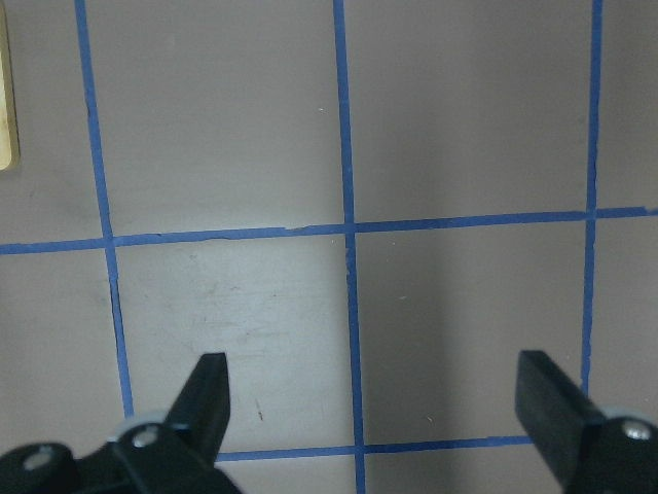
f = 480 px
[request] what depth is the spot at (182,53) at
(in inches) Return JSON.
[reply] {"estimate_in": 18}
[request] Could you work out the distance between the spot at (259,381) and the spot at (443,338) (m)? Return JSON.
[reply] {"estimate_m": 0.20}
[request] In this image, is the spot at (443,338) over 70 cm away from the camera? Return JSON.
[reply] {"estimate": false}
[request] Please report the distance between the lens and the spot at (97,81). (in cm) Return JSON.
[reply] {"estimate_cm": 46}
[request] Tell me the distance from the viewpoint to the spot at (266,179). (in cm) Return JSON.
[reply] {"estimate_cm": 48}
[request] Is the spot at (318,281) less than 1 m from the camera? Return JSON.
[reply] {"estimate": true}
